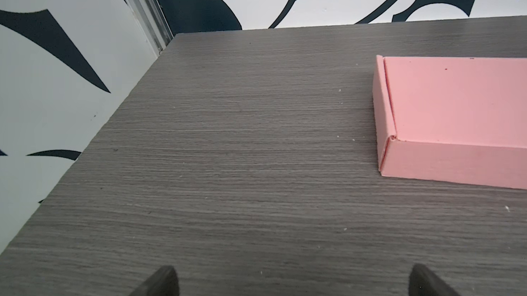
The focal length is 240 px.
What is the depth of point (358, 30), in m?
0.366
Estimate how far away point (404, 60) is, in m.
0.224
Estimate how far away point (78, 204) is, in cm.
21.5
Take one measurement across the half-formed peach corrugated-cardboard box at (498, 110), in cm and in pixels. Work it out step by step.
Actual size ≈ 10.9 cm
Opposite edges: (497, 186), (499, 58)
Size in the image = √((499 − 497)² + (186 − 58)²) = 128 px
